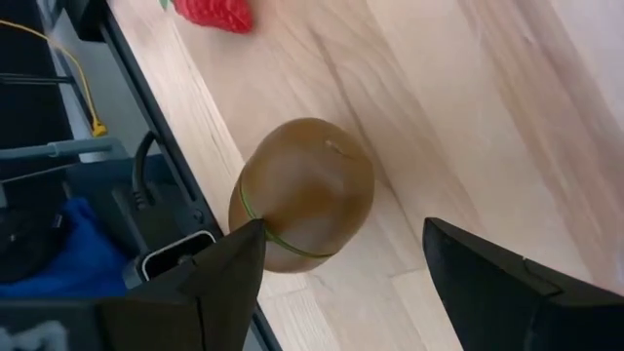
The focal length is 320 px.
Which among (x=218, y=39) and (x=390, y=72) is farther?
(x=218, y=39)

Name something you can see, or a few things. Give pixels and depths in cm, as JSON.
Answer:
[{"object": "brown kiwi", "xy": [302, 193], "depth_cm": 10.7}]

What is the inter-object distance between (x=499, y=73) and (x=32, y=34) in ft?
8.111

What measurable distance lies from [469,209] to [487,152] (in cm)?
2.2

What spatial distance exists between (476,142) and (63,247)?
77.3cm

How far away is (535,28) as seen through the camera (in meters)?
0.097

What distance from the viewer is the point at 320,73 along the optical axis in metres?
0.137

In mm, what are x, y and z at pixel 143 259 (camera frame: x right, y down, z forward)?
(-85, 42, 158)

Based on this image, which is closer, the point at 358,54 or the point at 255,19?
the point at 358,54

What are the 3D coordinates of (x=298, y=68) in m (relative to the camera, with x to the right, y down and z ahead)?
(-0.006, -0.049, 0.142)

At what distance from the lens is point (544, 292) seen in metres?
0.058

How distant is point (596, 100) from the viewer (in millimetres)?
94

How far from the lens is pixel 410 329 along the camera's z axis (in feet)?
0.475

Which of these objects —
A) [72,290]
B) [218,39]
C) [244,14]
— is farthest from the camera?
[72,290]

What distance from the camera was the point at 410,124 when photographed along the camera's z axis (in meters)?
0.123

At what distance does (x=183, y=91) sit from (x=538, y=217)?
0.601 feet

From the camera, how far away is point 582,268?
0.347ft

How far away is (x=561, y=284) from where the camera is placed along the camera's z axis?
0.061m
